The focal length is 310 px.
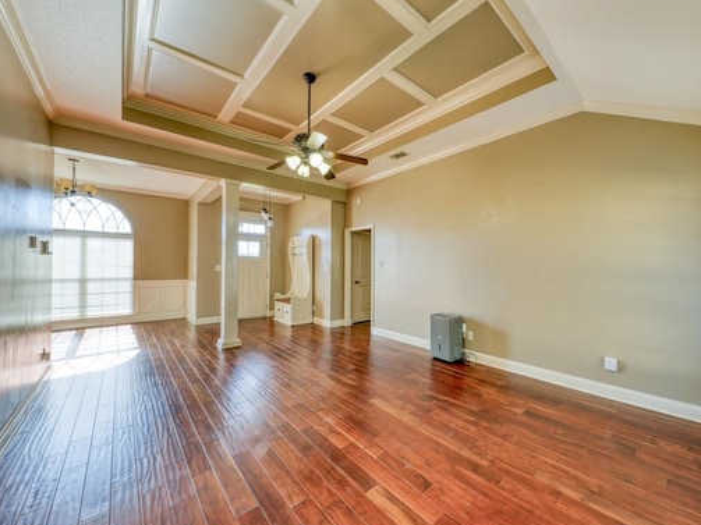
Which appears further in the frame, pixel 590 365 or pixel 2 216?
pixel 590 365

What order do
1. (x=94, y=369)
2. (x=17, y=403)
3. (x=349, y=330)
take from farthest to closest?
1. (x=349, y=330)
2. (x=94, y=369)
3. (x=17, y=403)

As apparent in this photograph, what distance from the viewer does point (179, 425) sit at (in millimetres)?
2795

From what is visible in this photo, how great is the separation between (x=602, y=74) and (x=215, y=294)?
773 cm

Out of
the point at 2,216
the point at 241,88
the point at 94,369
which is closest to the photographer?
the point at 2,216

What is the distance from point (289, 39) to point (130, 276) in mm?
6869

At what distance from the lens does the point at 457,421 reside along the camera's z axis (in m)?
2.64

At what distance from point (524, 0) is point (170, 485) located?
385 cm

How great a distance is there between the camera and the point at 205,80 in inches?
137

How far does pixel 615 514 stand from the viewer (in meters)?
1.58

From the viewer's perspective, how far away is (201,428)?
8.96 ft

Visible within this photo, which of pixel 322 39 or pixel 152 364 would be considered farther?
pixel 152 364

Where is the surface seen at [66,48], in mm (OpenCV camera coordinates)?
(-2238, -1716, 2706)

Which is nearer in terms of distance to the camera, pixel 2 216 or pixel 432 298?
pixel 2 216

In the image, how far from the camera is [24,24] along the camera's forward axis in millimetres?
2462

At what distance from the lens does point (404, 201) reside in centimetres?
540

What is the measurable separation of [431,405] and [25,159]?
167 inches

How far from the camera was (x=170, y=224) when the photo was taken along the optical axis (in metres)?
8.07

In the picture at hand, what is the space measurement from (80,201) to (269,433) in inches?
287

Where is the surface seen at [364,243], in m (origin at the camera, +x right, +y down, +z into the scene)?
(0.40, -0.45, 7.16)

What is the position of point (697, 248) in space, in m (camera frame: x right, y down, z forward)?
(3.13, -0.12, 2.46)

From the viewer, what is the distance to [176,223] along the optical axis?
26.7 feet

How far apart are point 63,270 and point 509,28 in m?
8.74
